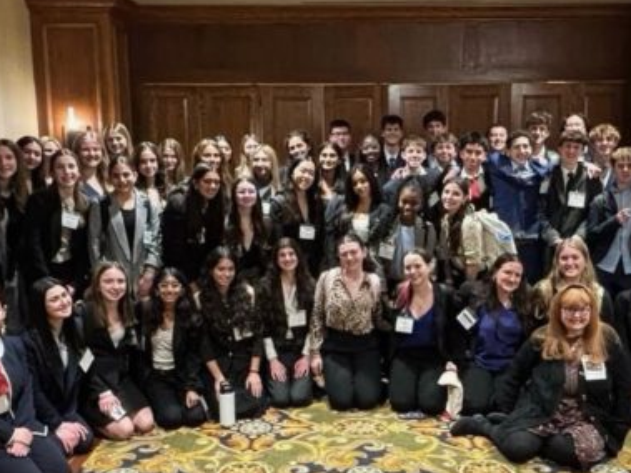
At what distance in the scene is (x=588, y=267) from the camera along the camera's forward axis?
3.91 meters

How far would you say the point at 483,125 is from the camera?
7829 mm

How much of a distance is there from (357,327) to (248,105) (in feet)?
12.9

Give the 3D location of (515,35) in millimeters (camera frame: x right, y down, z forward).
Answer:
(2026, -2031, 7706)

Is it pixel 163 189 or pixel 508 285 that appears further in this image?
pixel 163 189

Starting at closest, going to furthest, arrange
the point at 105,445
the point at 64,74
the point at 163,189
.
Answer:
the point at 105,445 < the point at 163,189 < the point at 64,74

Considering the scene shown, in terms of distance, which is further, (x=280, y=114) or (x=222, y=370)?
(x=280, y=114)

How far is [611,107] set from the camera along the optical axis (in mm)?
7703

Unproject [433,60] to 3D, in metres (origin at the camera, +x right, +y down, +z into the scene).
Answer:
(1.21, -1.79, 7.78)

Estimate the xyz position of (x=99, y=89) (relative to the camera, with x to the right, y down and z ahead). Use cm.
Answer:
(-188, -128, 677)

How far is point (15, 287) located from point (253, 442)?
5.08 ft

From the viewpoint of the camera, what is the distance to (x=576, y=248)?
12.7 ft

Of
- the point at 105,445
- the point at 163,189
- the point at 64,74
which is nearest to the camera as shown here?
the point at 105,445

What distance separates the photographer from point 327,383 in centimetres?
439

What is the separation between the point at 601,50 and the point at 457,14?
152 centimetres

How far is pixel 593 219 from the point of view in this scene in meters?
4.50

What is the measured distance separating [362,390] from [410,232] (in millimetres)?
991

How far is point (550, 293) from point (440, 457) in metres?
1.06

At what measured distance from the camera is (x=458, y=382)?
13.6ft

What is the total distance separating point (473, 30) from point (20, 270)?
526 cm

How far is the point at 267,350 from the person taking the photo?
4.48 metres

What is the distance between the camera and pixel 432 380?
426cm

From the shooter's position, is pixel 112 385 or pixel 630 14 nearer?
pixel 112 385
